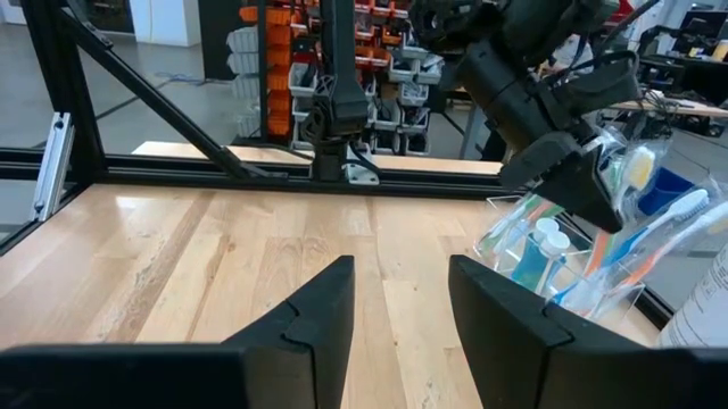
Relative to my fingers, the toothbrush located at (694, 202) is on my right.
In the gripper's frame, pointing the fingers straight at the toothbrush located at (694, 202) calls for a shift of 0.26m to the right and 0.05m down.
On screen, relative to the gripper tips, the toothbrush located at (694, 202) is higher.
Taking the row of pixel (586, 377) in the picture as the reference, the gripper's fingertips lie above it.
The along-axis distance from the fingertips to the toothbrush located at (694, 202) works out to 0.19m.
